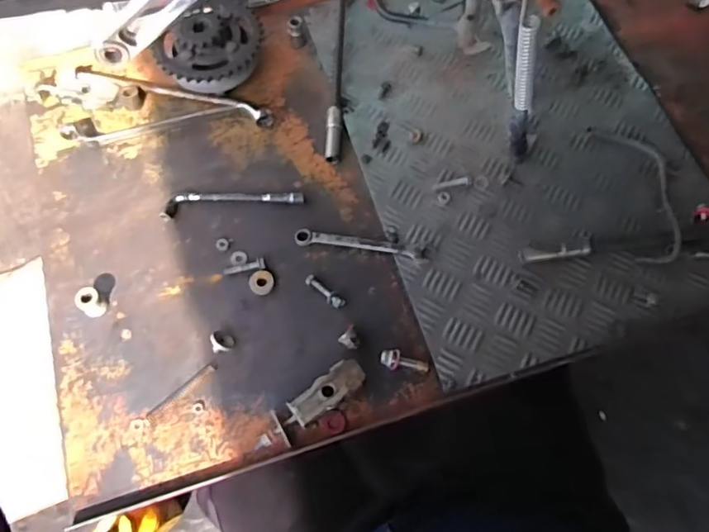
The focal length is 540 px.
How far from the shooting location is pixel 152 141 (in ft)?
2.286

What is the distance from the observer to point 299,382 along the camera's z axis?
57.4 centimetres

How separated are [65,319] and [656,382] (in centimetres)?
97.0

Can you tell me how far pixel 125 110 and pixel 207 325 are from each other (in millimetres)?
324

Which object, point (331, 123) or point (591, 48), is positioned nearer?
point (331, 123)

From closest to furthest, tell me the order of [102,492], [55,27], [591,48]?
[102,492] → [591,48] → [55,27]

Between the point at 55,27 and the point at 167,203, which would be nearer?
the point at 167,203

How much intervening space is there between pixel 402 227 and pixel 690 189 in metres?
0.354

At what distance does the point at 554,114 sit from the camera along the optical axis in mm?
710

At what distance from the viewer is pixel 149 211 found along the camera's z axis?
25.99 inches

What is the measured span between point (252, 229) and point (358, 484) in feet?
1.183

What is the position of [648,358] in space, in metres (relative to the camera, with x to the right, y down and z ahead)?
(0.542, 0.172, 1.004)

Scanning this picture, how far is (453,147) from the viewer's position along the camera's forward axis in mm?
694

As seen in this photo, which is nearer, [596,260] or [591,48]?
[596,260]

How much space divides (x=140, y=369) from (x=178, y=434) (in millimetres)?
83

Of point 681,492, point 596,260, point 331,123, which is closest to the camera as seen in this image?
point 596,260

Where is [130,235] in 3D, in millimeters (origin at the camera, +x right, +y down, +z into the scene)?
(-266, -37, 646)

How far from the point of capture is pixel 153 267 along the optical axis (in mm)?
631

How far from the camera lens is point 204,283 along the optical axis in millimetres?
622

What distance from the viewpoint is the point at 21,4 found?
33.1 centimetres

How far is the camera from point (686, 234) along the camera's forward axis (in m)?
0.633

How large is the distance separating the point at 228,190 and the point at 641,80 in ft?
1.855

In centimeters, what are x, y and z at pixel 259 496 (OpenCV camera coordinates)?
(-11.3, 27.5, 64.7)
